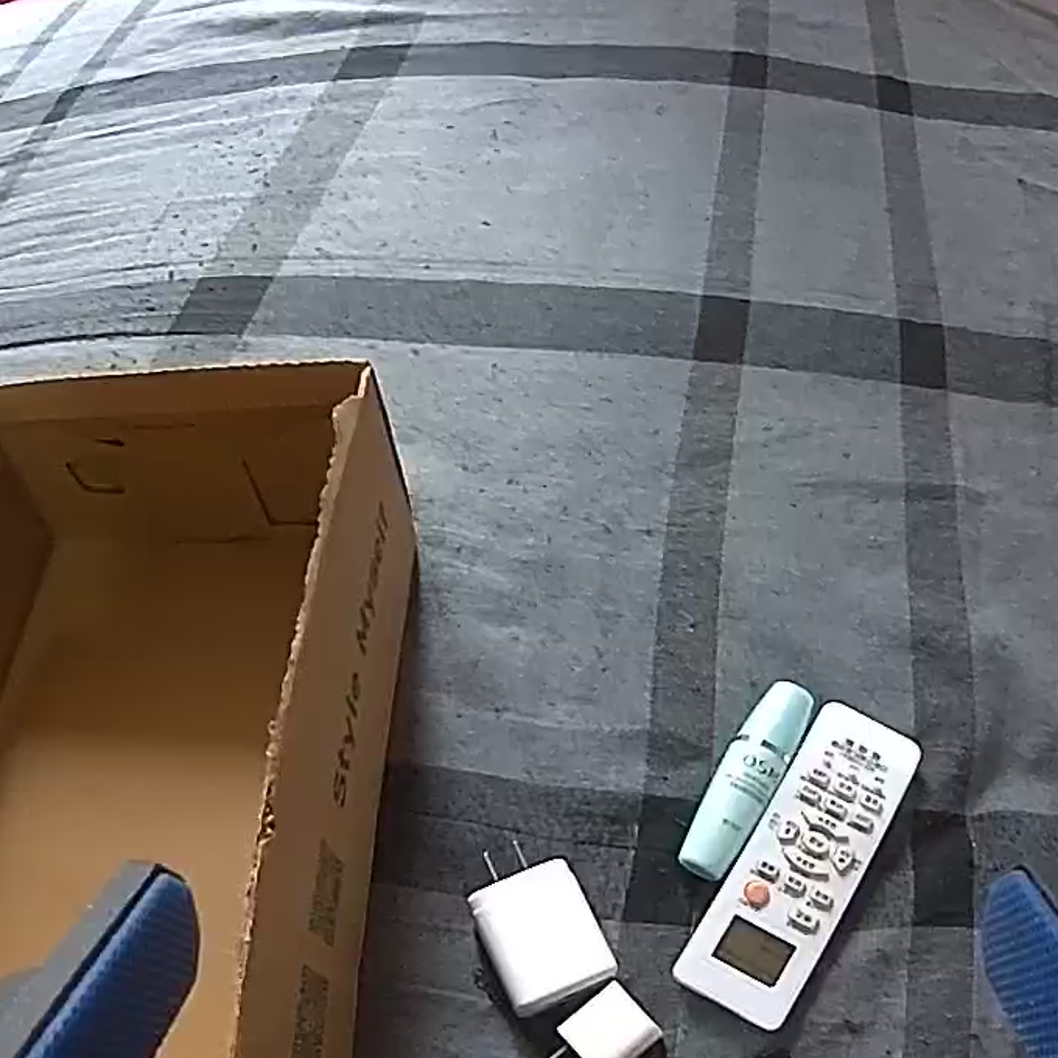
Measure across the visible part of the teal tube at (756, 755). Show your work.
True size ~ 9.0 cm
Opposite edges: (693, 875), (795, 684)
Size in the image = sqrt((795 - 693)**2 + (875 - 684)**2) = 217 px
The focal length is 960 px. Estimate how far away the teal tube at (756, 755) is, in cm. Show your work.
Distance = focal length * true size / size in the image = 960 * 9.0 / 217 = 39.8 cm
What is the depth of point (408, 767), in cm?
39.7
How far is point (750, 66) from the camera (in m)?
0.673
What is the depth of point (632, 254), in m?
0.561
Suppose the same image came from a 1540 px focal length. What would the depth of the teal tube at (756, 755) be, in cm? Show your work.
Distance = focal length * true size / size in the image = 1540 * 9.0 / 217 = 63.9 cm
